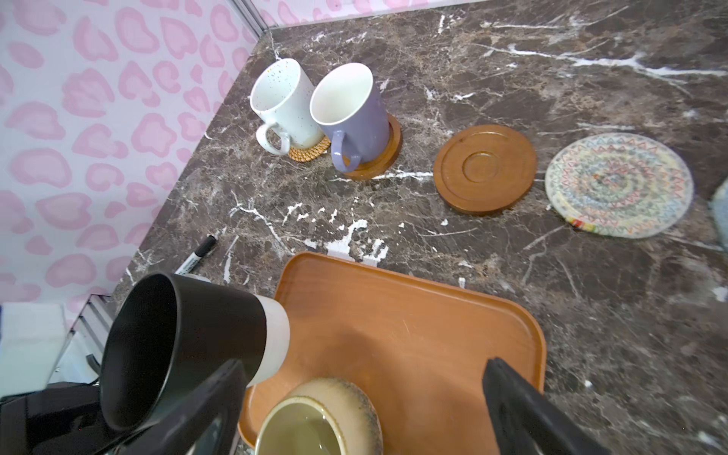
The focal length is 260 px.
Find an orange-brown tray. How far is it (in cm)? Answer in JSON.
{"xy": [408, 335], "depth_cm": 27.6}
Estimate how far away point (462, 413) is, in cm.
23.5
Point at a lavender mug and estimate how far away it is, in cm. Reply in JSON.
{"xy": [350, 133], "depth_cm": 31.2}
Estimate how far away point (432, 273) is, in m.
0.291
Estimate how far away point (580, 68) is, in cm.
30.2
